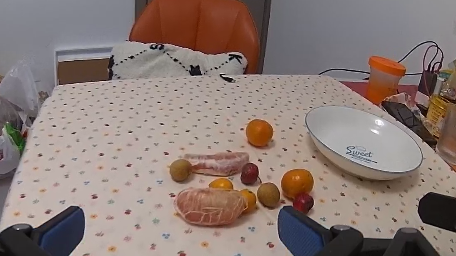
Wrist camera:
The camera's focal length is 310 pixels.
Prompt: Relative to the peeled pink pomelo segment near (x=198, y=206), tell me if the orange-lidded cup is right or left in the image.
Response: right

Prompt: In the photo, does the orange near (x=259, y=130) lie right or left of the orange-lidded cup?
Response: left

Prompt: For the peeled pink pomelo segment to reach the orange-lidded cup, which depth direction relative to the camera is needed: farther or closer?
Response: farther

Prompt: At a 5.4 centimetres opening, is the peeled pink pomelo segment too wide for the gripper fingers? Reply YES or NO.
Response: NO

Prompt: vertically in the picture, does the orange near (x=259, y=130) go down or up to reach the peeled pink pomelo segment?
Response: down

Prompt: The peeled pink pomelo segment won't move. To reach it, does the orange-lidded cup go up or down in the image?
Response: down

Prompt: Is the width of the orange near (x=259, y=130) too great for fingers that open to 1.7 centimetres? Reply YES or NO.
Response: YES

